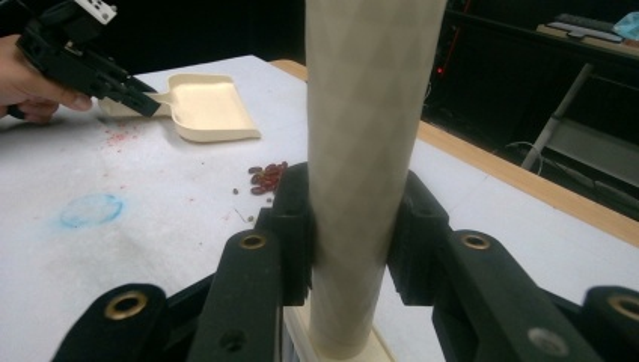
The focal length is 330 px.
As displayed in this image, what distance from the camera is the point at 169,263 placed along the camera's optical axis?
262mm

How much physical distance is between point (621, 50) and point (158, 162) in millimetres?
1132

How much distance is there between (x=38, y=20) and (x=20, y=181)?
0.515 feet

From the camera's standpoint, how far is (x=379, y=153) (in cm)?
6.7

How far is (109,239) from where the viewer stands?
27.3cm

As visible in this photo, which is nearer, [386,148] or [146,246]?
[386,148]

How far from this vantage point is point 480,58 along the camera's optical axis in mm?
1659

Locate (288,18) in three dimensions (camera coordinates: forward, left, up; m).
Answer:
(1.461, 0.136, 0.724)

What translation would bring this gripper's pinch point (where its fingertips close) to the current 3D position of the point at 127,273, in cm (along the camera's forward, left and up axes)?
(13.8, 15.6, -6.5)

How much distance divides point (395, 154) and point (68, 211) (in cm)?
32.9

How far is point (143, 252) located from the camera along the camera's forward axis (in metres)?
0.27

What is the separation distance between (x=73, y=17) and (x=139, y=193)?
186mm

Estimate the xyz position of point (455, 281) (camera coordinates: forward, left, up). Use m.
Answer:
(0.066, -0.028, -0.020)

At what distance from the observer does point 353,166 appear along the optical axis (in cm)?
6.9

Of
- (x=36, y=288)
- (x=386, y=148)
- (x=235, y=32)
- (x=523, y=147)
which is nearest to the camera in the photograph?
(x=386, y=148)

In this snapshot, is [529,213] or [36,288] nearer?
[36,288]

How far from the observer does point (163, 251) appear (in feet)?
0.89

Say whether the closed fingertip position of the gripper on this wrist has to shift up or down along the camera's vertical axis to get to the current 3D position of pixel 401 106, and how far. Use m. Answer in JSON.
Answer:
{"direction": "up", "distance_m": 0.021}

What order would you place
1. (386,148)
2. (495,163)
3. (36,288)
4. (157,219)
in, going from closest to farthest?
1. (386,148)
2. (36,288)
3. (157,219)
4. (495,163)

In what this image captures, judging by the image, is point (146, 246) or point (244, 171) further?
point (244, 171)

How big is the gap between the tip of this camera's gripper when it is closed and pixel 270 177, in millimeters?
261

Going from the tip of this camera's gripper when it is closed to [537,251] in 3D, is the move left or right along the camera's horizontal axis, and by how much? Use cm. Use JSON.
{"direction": "right", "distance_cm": 20.8}

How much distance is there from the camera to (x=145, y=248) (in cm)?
27.0

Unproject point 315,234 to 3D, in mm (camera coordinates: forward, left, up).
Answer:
(86, 1, -14)

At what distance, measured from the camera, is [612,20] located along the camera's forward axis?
1.28 meters

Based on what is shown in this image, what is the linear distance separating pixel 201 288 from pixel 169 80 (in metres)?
0.48

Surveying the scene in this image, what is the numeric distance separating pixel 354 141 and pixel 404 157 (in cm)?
1.3
